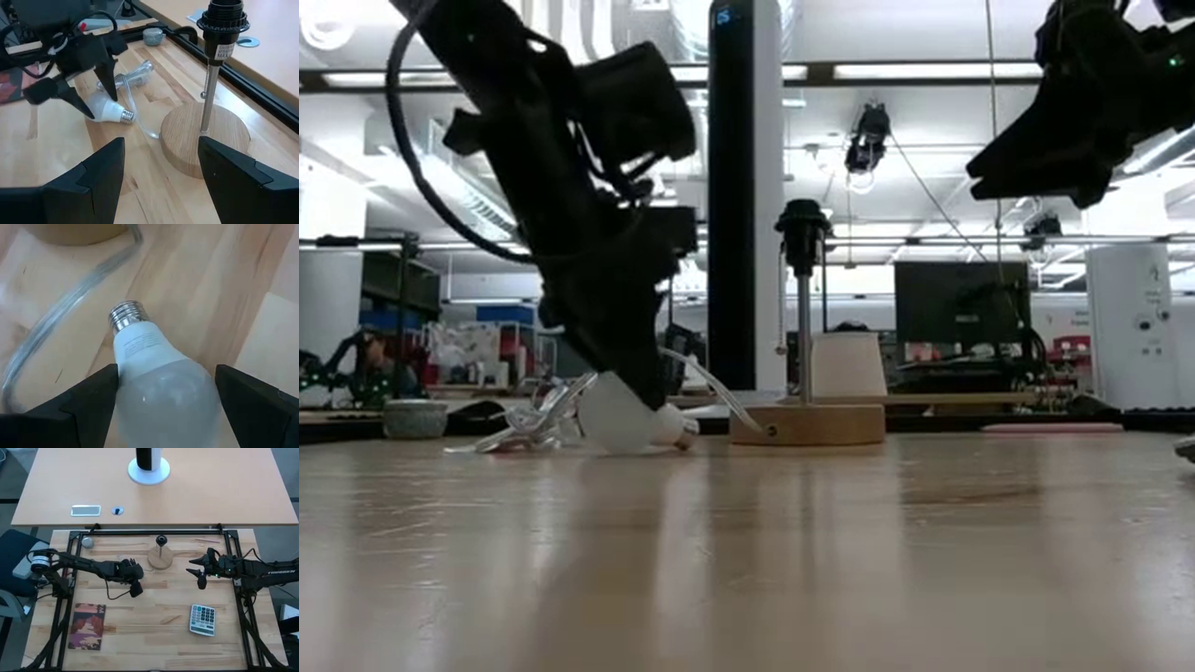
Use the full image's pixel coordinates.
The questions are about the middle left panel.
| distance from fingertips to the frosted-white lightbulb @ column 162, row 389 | 0.02m. |
